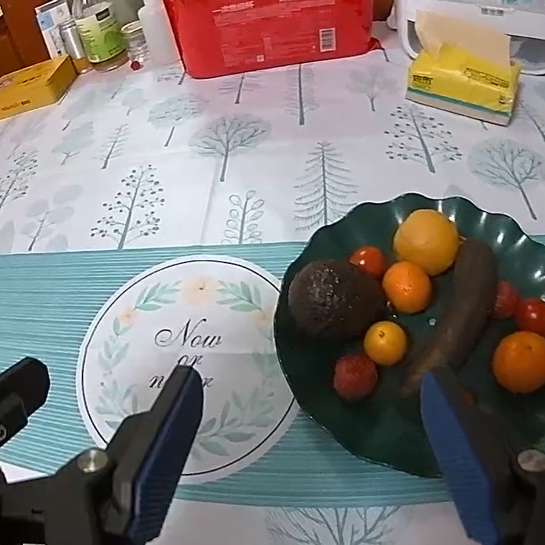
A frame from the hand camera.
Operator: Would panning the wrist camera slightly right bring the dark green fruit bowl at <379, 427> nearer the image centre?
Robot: yes
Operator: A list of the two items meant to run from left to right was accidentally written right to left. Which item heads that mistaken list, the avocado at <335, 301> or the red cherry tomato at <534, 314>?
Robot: the red cherry tomato
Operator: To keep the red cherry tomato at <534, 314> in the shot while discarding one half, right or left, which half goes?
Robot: left
